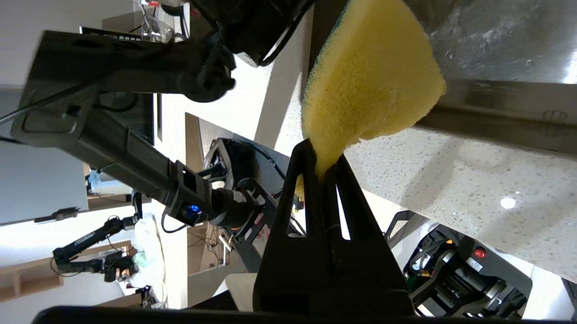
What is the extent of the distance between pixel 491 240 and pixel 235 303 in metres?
0.272

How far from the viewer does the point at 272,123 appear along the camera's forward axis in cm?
59.1

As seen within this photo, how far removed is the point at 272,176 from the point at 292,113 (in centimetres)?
164.6

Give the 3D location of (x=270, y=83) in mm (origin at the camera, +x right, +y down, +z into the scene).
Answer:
(-38, -160, 584)

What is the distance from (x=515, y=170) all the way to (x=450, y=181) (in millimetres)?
60

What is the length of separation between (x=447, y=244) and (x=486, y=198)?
2.612 feet

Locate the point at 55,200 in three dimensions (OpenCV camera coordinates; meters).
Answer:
(-1.163, 0.185, 1.435)

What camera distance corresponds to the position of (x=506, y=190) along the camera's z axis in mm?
273

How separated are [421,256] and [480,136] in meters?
0.863

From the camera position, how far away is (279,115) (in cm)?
56.7

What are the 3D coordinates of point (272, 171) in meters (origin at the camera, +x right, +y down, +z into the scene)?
(-0.124, 0.065, 2.156)

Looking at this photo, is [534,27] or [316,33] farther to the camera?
[316,33]

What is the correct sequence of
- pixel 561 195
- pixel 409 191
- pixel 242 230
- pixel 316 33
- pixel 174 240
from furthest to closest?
pixel 174 240 → pixel 242 230 → pixel 316 33 → pixel 409 191 → pixel 561 195

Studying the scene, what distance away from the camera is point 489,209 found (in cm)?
28.5

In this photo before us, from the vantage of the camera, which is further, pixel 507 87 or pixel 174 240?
pixel 174 240

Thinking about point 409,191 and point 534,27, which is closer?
point 534,27

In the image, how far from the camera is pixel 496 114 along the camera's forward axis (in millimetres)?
282

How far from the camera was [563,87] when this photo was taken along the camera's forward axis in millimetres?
242

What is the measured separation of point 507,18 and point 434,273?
0.896m

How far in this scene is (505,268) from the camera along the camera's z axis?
0.810 meters

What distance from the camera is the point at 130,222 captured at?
1.813m

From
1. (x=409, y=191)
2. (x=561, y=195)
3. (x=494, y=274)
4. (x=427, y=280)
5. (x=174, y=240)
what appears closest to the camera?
(x=561, y=195)

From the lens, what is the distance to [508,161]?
0.882 feet
